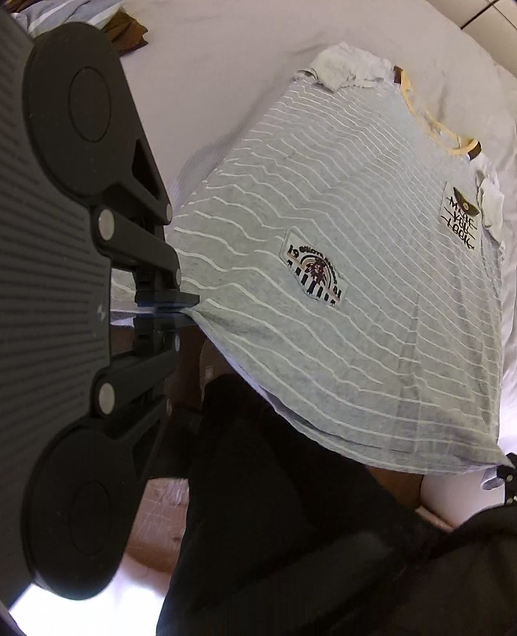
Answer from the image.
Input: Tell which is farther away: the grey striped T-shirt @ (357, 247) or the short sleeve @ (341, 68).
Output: The short sleeve
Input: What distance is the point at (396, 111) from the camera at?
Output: 38.6 centimeters
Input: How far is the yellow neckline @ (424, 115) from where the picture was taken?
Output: 40.7 centimeters
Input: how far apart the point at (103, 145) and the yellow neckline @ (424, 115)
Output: 60.6 centimeters
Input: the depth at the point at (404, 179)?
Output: 35.1 centimeters
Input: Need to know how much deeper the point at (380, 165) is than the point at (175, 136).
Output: 5.8 centimeters
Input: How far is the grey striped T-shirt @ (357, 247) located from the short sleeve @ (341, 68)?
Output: 36.3 centimeters
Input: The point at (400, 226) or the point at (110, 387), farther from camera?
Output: The point at (400, 226)
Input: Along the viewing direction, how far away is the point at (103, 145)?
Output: 5.2 centimeters
